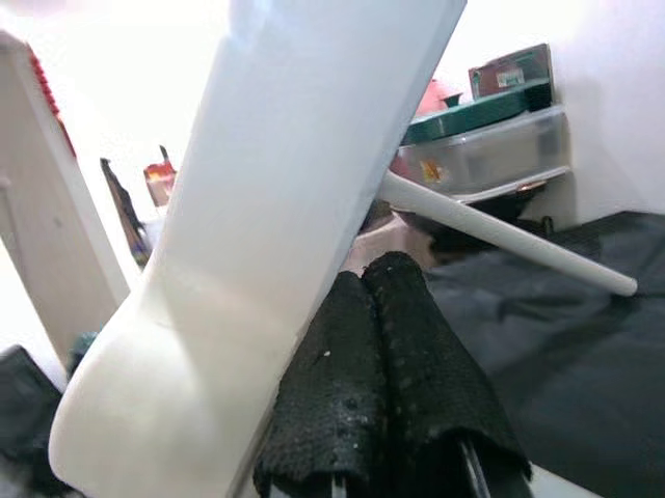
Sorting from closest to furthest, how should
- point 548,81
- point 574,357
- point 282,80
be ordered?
point 282,80, point 574,357, point 548,81

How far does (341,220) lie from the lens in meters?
0.093

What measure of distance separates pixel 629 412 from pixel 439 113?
0.698 meters

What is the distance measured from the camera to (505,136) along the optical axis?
0.898 metres

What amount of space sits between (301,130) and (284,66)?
14 mm

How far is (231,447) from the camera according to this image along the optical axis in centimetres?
9.6

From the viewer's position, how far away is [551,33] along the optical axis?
0.893 meters

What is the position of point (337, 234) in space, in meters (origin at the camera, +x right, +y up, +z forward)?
(0.000, 0.003, 0.094)

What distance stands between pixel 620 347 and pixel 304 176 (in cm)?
50.1

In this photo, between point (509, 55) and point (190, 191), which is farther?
point (509, 55)

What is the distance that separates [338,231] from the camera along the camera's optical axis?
9.4 cm

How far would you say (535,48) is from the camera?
93.6 cm

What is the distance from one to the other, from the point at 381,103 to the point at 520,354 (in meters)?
0.477

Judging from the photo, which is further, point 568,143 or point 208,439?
point 568,143

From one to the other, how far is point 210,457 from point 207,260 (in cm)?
4.6

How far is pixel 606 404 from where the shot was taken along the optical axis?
0.386 meters

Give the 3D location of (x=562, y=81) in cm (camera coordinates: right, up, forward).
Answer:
(49.0, 36.1, 90.3)

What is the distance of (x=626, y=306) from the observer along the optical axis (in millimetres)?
530

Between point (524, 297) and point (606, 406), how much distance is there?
24.9cm

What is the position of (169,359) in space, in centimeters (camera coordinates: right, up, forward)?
(-4.1, -2.7, 10.3)

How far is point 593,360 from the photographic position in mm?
450

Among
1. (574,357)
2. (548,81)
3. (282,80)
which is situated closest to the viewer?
(282,80)

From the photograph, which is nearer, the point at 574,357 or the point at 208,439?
the point at 208,439
